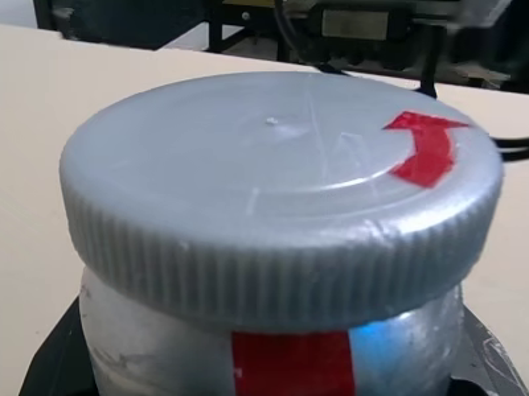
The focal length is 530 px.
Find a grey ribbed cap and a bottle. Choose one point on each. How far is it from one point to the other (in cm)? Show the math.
Grey ribbed cap: at (250, 201), depth ≈ 6.5 cm
Bottle: at (281, 227), depth ≈ 6.1 cm
Difference across the image ≈ 0.5 cm
Depth difference = 6.5 - 6.1 = 0.4 cm
Straight-line distance = √(difference across the image² + depth difference²) = √(0.5² + 0.4²) = 0.6 cm
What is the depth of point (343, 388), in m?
0.069
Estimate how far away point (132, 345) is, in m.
0.074
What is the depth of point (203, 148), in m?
0.076
